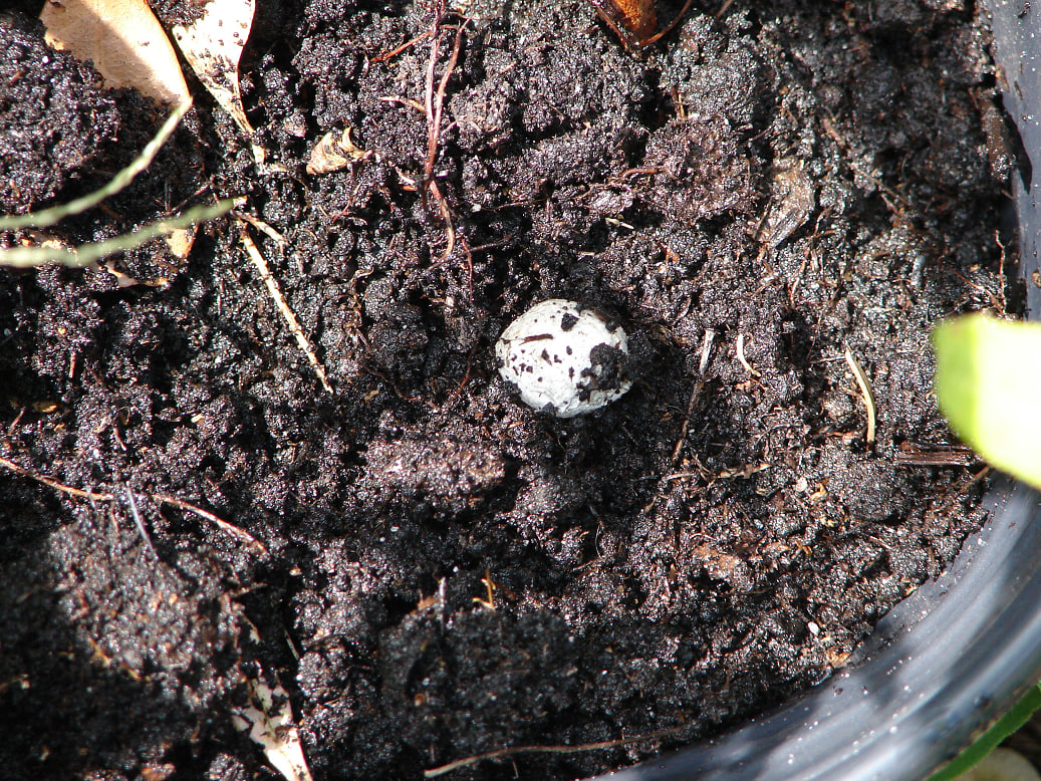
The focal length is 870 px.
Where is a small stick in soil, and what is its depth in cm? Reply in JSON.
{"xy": [437, 122], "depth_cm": 11.3}
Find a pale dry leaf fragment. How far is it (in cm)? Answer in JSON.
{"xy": [787, 202], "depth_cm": 12.1}
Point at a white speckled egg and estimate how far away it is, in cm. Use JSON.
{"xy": [564, 358], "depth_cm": 11.3}
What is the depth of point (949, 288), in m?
0.121
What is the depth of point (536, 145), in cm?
12.2
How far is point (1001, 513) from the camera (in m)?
0.113
